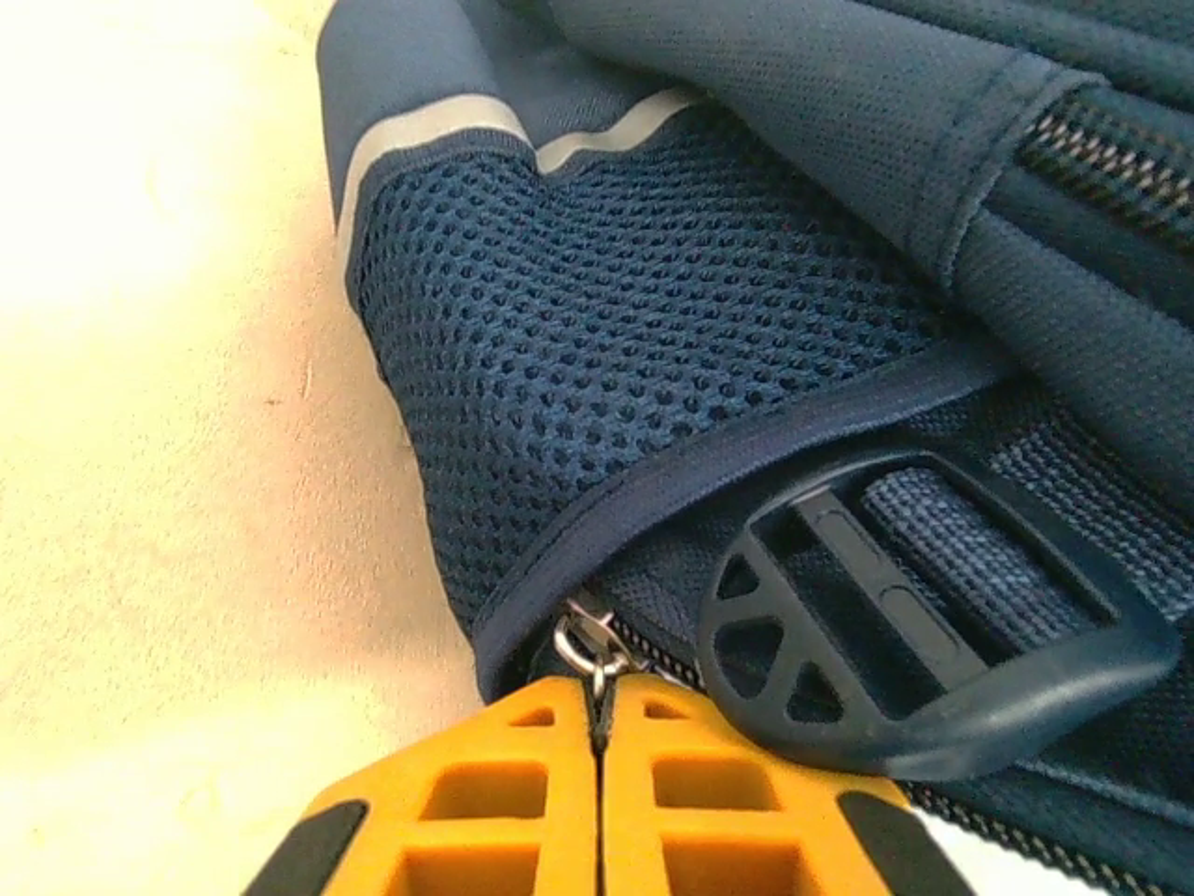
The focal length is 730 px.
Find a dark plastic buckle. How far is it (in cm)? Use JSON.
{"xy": [993, 717], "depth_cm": 6.1}
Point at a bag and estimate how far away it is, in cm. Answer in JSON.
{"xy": [777, 312], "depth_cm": 9.7}
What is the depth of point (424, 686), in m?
0.178
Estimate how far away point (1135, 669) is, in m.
0.062
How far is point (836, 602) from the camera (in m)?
0.074
